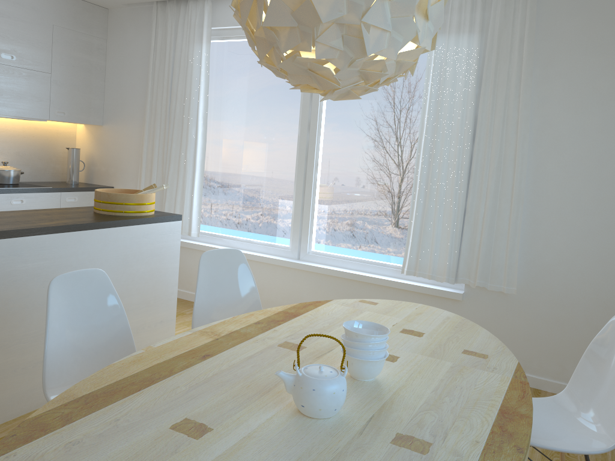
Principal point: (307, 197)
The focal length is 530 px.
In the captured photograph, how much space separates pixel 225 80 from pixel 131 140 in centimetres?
118

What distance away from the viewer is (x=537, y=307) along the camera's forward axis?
3489mm

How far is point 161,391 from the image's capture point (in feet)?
4.83

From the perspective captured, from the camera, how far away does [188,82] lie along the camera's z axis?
4715mm

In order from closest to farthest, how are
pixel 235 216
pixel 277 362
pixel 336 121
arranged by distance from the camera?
pixel 277 362, pixel 336 121, pixel 235 216

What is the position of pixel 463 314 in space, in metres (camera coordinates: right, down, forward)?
(1.09, 0.82, 3.72)

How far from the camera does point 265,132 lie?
4557mm

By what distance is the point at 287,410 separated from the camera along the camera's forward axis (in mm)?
1419

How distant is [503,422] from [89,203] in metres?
4.50

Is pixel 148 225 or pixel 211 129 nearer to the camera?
pixel 148 225

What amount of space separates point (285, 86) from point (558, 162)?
2.19m

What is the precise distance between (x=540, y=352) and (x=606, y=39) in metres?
2.02

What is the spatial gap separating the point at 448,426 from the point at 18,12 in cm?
469

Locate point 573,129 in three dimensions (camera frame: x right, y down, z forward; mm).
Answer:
(1682, -424, 3357)

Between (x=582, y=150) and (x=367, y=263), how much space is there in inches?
66.6

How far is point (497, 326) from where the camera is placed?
361 centimetres

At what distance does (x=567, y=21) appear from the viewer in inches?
132

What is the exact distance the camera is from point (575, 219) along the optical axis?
337cm

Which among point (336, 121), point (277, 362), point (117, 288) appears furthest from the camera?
point (336, 121)

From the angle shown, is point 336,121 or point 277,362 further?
point 336,121

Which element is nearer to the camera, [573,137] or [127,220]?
[127,220]

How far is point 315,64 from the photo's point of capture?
4.71 ft

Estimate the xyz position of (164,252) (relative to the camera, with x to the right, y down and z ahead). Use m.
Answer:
(-0.93, 0.36, 3.46)
